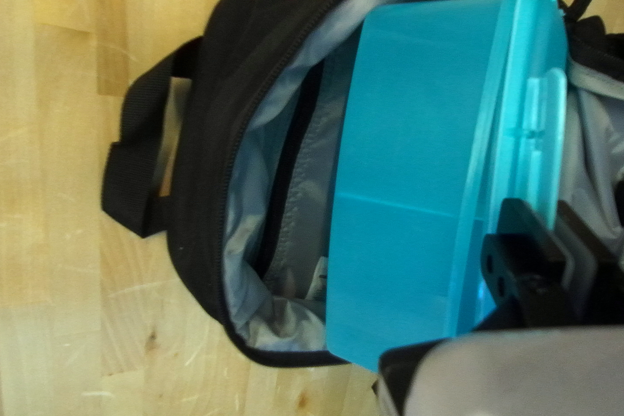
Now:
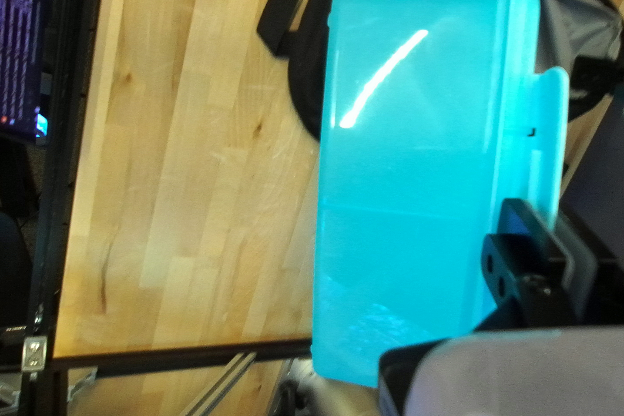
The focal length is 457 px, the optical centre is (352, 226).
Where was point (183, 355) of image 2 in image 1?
out of view
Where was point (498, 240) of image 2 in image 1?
on the gripper
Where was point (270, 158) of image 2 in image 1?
[181, 366]
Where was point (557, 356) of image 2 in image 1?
on the gripper
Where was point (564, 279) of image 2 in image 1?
on the gripper
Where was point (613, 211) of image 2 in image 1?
out of view
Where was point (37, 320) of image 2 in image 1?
out of view
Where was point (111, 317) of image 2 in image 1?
out of view
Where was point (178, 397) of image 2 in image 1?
out of view
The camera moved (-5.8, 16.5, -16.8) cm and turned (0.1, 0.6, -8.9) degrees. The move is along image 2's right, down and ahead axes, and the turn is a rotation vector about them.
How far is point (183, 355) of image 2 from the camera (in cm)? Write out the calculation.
Same point in image 1: out of view, so can't triangulate
Estimated depth ≈ 57.8 cm
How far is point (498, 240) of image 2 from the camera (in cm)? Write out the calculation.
Same point in image 1: it moves with the camera, so can't triangulate
Estimated depth ≈ 15.3 cm
